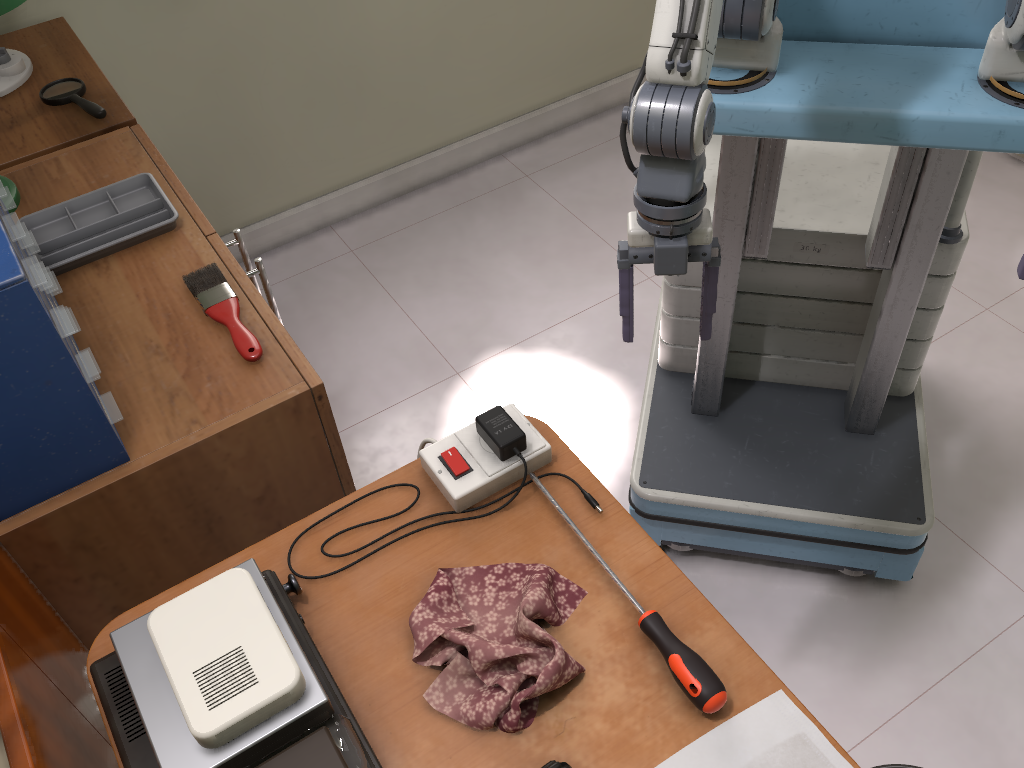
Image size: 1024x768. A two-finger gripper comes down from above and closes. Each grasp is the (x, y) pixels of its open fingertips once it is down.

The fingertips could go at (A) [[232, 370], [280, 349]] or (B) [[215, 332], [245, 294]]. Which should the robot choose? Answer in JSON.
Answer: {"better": "B", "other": "slips"}

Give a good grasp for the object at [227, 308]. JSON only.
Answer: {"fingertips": [[203, 324], [249, 304]]}

